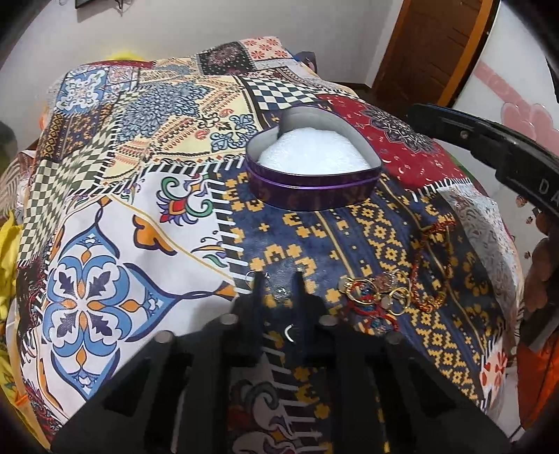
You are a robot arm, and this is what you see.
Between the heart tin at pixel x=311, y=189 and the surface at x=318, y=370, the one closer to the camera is the surface at x=318, y=370.
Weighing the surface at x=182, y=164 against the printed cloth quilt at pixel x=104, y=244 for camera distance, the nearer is the printed cloth quilt at pixel x=104, y=244.
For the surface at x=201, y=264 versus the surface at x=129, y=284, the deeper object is the surface at x=201, y=264.
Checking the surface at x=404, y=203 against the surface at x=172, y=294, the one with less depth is the surface at x=172, y=294.
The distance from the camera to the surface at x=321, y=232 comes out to 14.5 cm.
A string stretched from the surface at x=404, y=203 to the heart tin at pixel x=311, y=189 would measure 8.9 cm.
